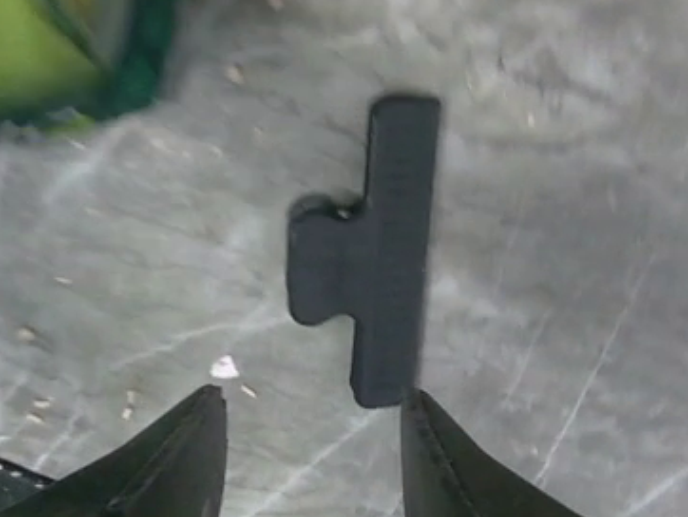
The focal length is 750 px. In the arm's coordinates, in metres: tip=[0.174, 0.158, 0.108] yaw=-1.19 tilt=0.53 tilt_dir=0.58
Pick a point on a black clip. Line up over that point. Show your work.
Black clip: at (358, 257)
Where the gripper would land: (354, 272)
Gap right in the image ≈ 0.001 m
Gap up in the image ≈ 0.004 m
Image right, in the arm's axes = (cos(yaw), sin(yaw)) = (cos(-1.19), sin(-1.19)) = (0.372, -0.928)
Image up, in the arm's axes = (-sin(yaw), cos(yaw)) = (0.928, 0.372)
Move = gap right * image right + gap up * image up = 0.001 * (0.372, -0.928) + 0.004 * (0.928, 0.372) = (0.004, 0.001) m
Goal = tip + move = (0.174, 0.158) + (0.004, 0.001) = (0.178, 0.159) m
Distance to move = sqrt(0.004^2 + 0.001^2) = 0.004 m
Lined up before moving (within 0.02 m)? 0.004 < 0.02, so yes
